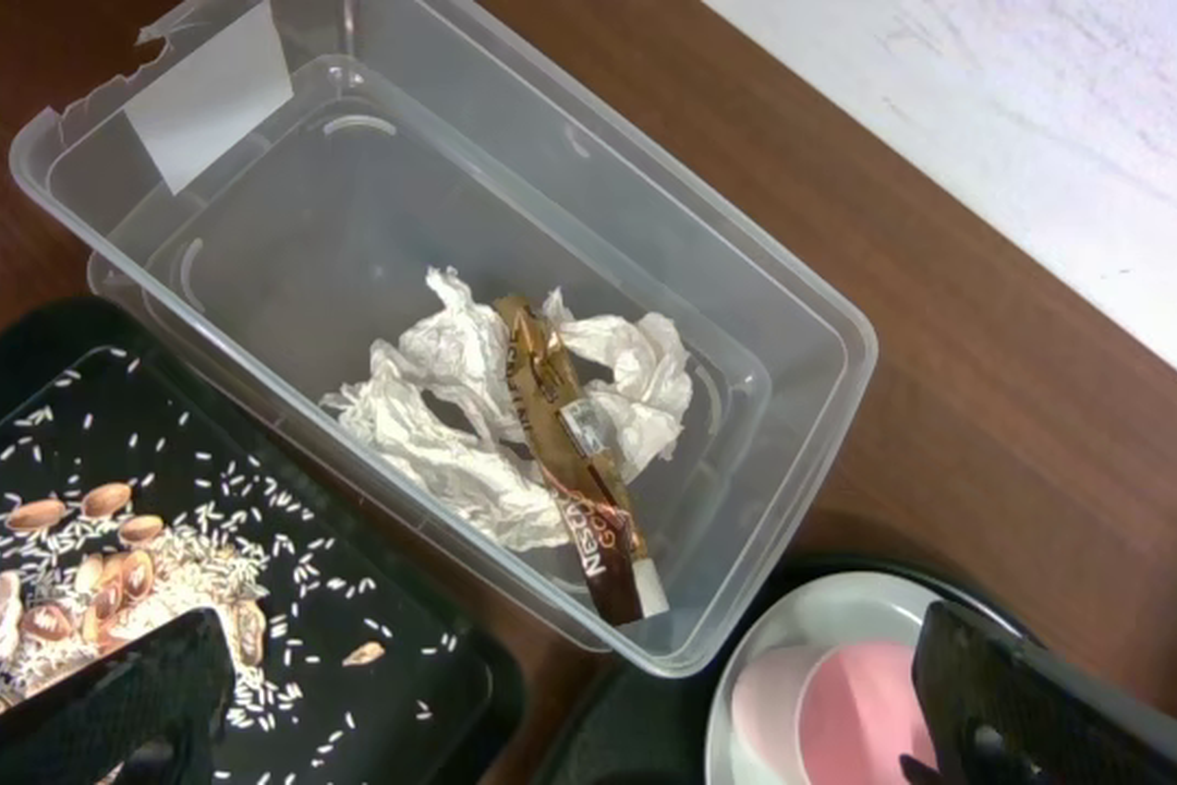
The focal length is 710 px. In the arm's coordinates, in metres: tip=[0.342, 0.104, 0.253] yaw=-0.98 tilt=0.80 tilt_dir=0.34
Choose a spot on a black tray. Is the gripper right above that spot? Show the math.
Black tray: at (77, 360)
Going straight down, the gripper lands at: (440, 625)
Offset right in the picture ≈ -0.177 m
Offset up in the picture ≈ 0.115 m
Picture right, in the arm's axes = (cos(yaw), sin(yaw)) = (cos(-0.98), sin(-0.98)) = (0.557, -0.830)
Picture up, in the arm's axes = (-sin(yaw), cos(yaw)) = (0.830, 0.557)
Move = offset right × picture right + offset up × picture up = -0.177 × (0.557, -0.830) + 0.115 × (0.830, 0.557) = (-0.003, 0.211) m
Target = tip + move = (0.342, 0.104) + (-0.003, 0.211) = (0.339, 0.315) m
Length of the move = √((-0.003)² + 0.211²) = 0.211 m
Lined up (within 0.02 m)? 0.211 ≥ 0.02, so no
